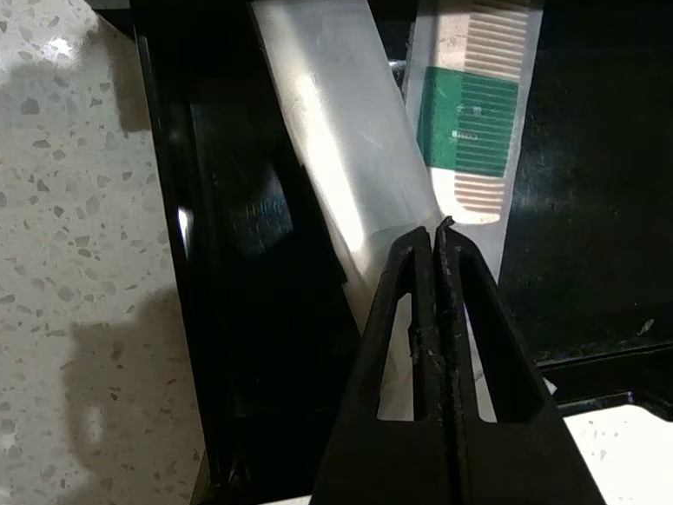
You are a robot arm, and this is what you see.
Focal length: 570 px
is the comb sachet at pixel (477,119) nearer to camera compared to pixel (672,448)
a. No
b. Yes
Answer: b. Yes
